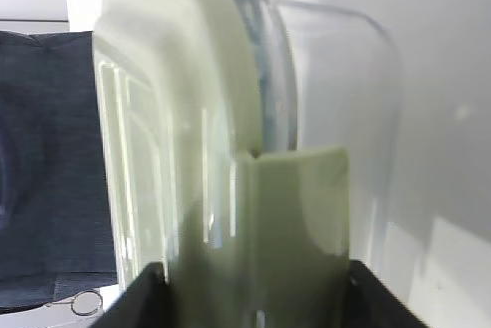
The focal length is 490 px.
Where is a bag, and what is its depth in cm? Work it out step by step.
Position in the image: (25, 236)
Endpoints: (25, 36), (25, 305)
Span in pixels = 305 - 36 = 269 px
Physical span ≈ 23.5 cm
Distance = focal length · physical span / span in pixels = 490 · 23.5 / 269 = 42.8 cm
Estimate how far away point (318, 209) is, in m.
0.093
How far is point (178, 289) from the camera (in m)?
0.112
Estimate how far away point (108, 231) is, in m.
0.420
